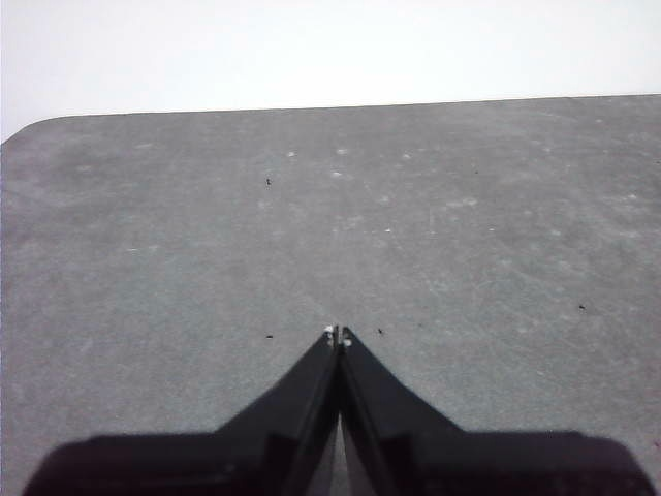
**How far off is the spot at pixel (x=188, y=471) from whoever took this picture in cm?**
~5 centimeters

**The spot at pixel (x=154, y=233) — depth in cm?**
~42 centimeters

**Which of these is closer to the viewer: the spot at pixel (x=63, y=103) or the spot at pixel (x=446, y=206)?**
The spot at pixel (x=446, y=206)

